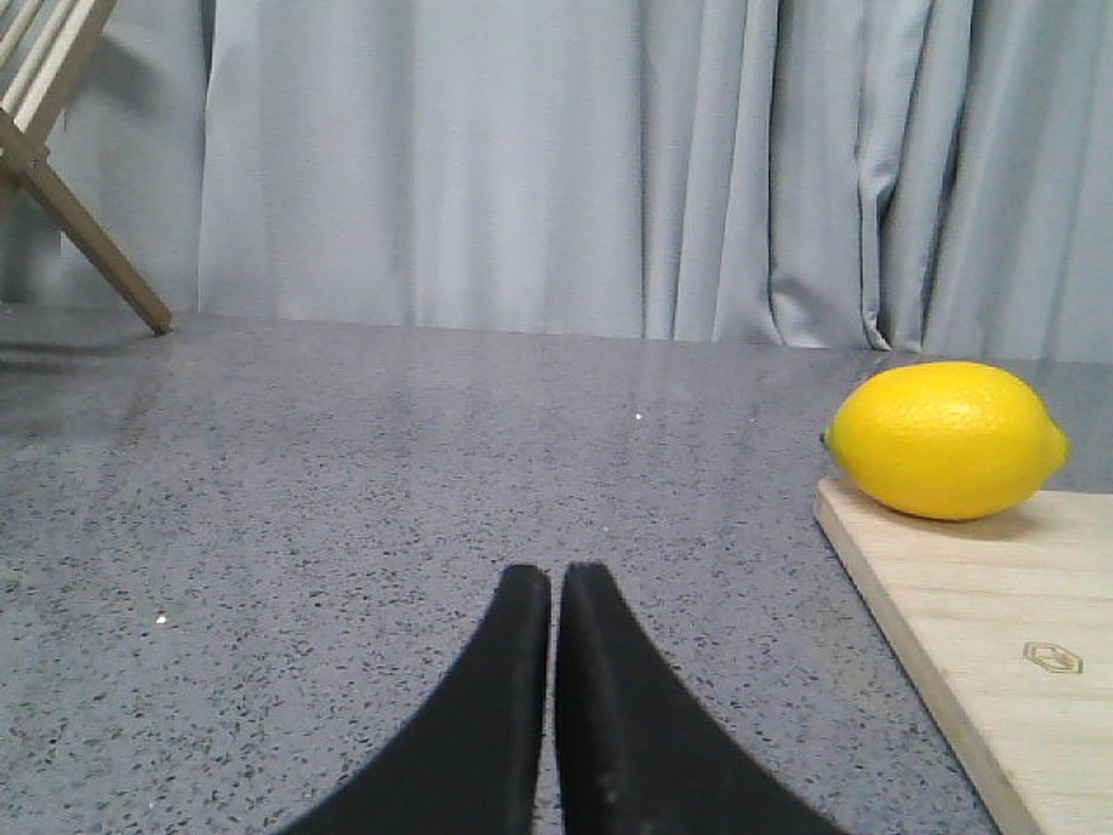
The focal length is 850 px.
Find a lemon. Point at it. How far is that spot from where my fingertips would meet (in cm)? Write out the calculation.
Where the fingertips would meet: pixel (554, 626), depth ~ 11.6 cm
Lemon: pixel (941, 439), depth ~ 34.0 cm
Ahead = object depth - fingertip depth = 34.0 - 11.6 = 22.4 cm
Right of the fingertips ~ 15.2 cm
Down from the fingertips ~ -1.1 cm
Total distance = sqrt(ahead**2 + right**2 + down**2) = sqrt(22.4**2 + 15.2**2 + (-1.1)**2) = 27.1 cm
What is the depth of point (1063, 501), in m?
0.396
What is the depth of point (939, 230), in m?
0.698
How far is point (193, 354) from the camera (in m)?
0.617
